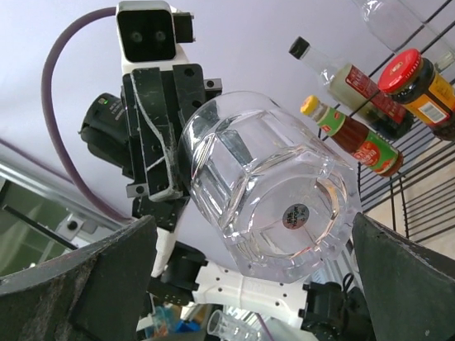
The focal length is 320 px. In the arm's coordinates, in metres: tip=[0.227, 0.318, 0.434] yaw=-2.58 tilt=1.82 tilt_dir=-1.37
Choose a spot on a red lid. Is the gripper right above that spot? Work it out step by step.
Red lid: pixel (405, 64)
Spot straight below the gripper: right of the picture
Error right in the picture ≈ 0.142 m, after correcting for the viewing angle (in raw pixels, the point is left of the landing spot)
Error up in the picture ≈ 0.309 m
Picture right, in the arm's axes = (cos(yaw), sin(yaw)) = (cos(-2.58), sin(-2.58)) = (-0.846, -0.533)
Picture up, in the arm's axes = (-sin(yaw), cos(yaw)) = (0.533, -0.846)
Move = error right × picture right + error up × picture up = 0.142 × (-0.846, -0.533) + 0.309 × (0.533, -0.846) = (0.045, -0.337) m
Target = tip + move = (0.227, 0.318) + (0.045, -0.337) = (0.272, -0.019) m
Length of the move = √(0.045² + (-0.337)²) = 0.340 m
Lined up (within 0.02 m)? 0.340 ≥ 0.02, so no
